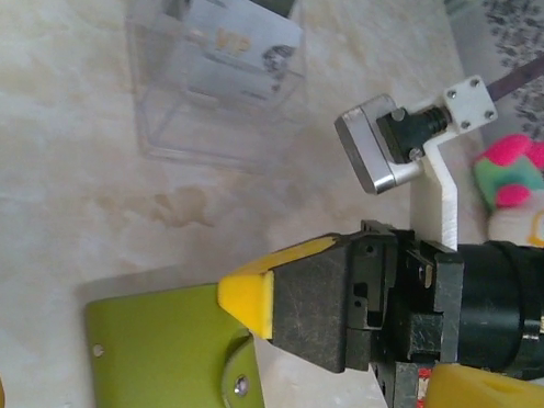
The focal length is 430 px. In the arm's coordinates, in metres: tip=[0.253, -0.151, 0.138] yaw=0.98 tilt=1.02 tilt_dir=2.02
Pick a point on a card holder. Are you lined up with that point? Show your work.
Card holder: at (169, 389)
Going straight down, the gripper lands at: (28, 387)
Offset right in the image ≈ 0.057 m
Offset up in the image ≈ 0.000 m
Image right, in the arm's axes = (cos(yaw), sin(yaw)) = (cos(0.98), sin(0.98)) = (0.557, 0.830)
Image up, in the arm's axes = (-sin(yaw), cos(yaw)) = (-0.830, 0.557)
Move = offset right * image right + offset up * image up = 0.057 * (0.557, 0.830) + 0.000 * (-0.830, 0.557) = (0.032, 0.047) m
Target = tip + move = (0.253, -0.151) + (0.032, 0.047) = (0.285, -0.104) m
Length of the move = sqrt(0.032^2 + 0.047^2) = 0.057 m
Lined up (within 0.02 m)? 0.057 >= 0.02, so no
